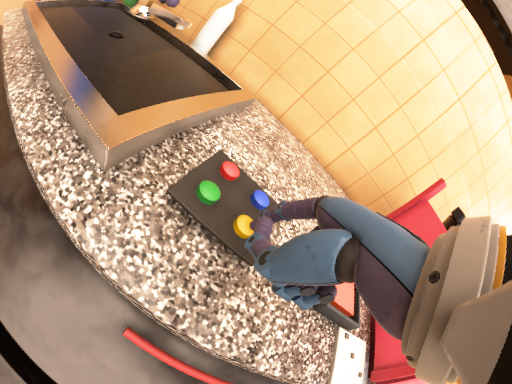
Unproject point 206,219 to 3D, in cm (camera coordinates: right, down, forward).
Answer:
(-5.4, 3.0, 20.7)

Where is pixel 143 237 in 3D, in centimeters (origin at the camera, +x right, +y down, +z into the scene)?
(-10.8, 4.4, 16.2)

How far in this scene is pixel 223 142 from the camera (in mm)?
340

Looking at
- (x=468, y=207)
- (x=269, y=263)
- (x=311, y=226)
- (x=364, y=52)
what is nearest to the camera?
(x=269, y=263)

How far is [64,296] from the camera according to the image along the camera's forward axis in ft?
0.341

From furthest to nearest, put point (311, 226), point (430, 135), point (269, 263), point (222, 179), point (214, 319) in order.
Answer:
point (430, 135)
point (311, 226)
point (222, 179)
point (214, 319)
point (269, 263)

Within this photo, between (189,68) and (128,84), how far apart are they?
23.1cm

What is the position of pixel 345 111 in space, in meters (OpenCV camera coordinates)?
(0.290, -0.261, 0.547)

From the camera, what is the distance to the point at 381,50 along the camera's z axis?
1.309ft

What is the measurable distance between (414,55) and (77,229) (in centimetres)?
84.4

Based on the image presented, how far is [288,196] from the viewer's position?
0.384 meters

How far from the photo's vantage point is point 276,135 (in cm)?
53.5

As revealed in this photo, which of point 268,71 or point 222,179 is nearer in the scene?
point 222,179

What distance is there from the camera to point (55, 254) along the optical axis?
0.117 meters

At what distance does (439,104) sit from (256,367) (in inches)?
32.53

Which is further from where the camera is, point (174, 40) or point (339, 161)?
point (339, 161)

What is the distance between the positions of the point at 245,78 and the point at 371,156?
51.5 centimetres

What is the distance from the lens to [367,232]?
7.3cm

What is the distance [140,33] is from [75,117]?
0.473 meters

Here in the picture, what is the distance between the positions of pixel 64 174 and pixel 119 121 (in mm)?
84

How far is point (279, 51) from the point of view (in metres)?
0.510

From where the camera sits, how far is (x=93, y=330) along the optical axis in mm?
107
